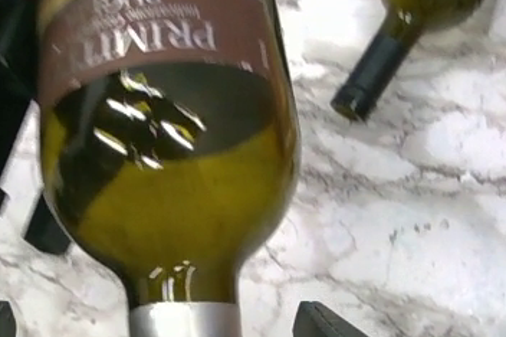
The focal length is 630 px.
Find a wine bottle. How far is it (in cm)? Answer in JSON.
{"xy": [168, 128], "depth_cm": 15.0}
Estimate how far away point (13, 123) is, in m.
0.239
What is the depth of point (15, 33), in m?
0.211
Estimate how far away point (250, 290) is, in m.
0.479
